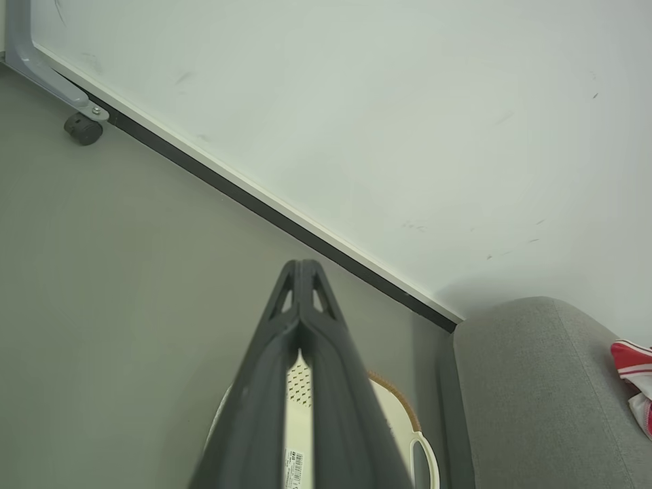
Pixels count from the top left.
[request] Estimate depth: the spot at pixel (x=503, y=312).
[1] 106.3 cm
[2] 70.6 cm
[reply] [2]
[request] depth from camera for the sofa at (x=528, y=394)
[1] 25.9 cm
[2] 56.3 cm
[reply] [2]
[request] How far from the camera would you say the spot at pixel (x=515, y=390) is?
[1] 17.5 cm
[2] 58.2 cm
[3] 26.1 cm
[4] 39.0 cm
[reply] [2]
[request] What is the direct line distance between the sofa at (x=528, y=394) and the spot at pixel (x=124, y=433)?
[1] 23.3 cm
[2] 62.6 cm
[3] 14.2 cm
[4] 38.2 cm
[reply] [2]
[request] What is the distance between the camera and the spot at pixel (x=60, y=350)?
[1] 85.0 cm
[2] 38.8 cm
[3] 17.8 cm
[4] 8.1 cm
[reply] [2]
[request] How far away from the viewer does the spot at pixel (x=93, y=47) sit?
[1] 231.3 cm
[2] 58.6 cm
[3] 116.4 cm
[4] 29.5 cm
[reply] [2]
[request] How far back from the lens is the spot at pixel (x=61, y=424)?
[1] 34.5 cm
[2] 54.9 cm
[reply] [1]
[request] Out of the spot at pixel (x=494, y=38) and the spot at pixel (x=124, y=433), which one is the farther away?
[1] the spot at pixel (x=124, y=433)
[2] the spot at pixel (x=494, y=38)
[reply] [2]
